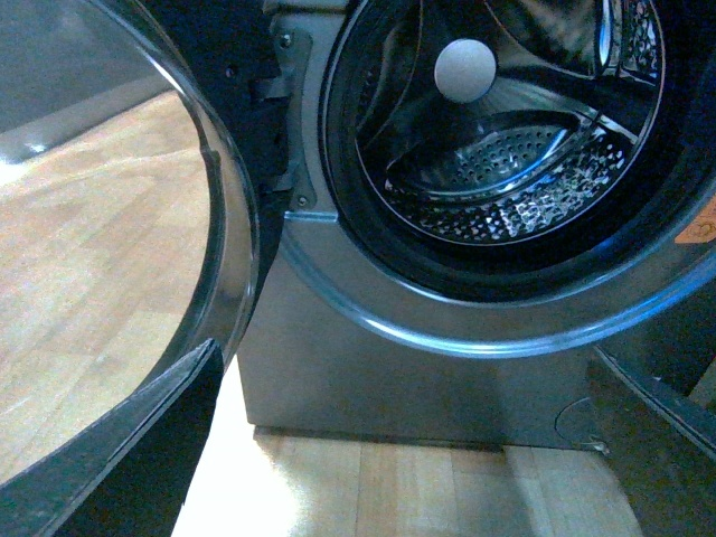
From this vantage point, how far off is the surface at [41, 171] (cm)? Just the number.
31.8

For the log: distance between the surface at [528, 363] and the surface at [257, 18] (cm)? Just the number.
47.7

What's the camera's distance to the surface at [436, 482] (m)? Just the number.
0.624

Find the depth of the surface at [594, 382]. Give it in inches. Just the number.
3.8

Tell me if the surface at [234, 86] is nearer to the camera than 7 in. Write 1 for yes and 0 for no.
0

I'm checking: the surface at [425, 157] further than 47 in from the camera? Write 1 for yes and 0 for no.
0

